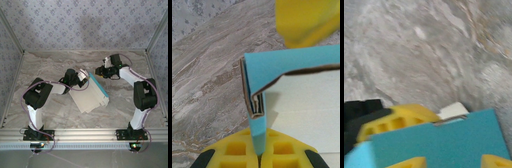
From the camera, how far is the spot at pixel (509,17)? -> Roughly 18.0 cm.
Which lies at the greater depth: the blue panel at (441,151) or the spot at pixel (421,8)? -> The spot at pixel (421,8).
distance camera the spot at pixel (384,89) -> Roughly 41.1 cm.
